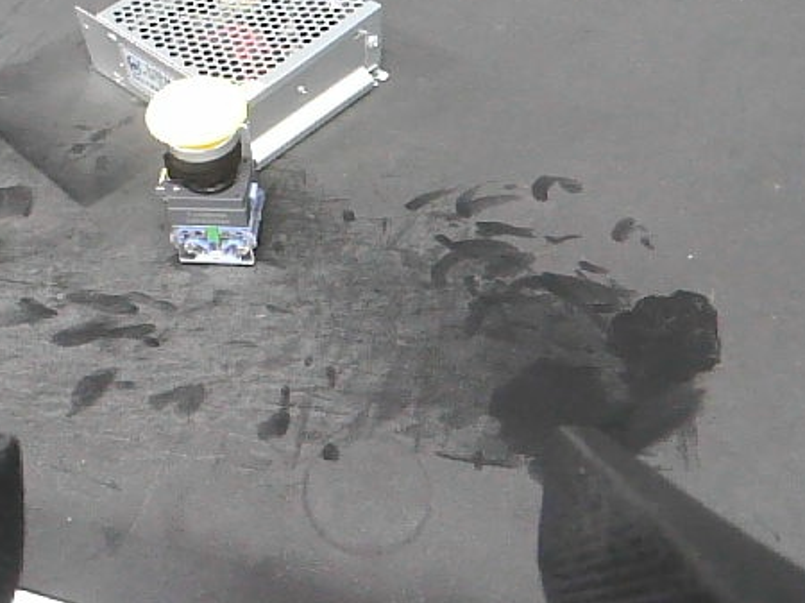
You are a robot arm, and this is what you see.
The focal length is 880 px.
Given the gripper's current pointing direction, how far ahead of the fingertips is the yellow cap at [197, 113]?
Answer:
23.1 centimeters
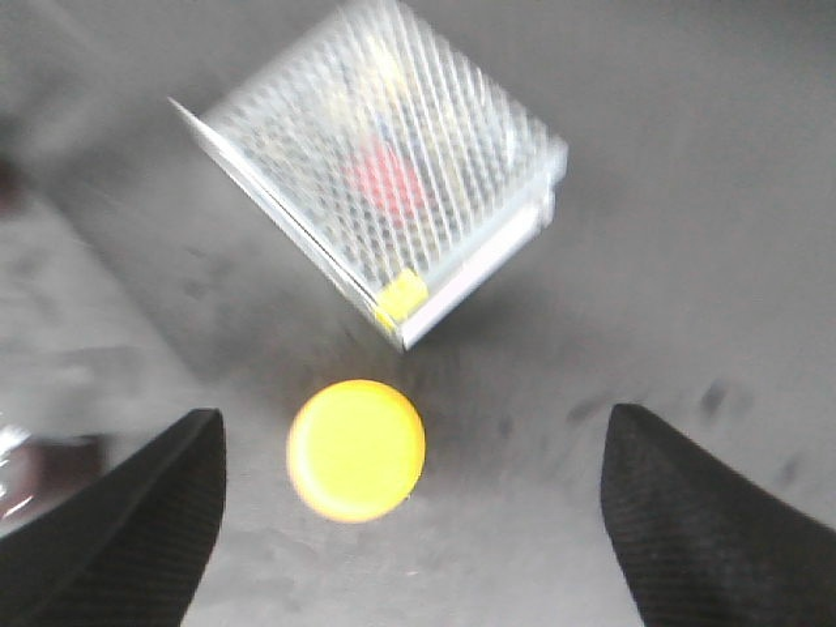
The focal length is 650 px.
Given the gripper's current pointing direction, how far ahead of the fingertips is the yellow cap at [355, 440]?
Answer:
5.9 centimeters
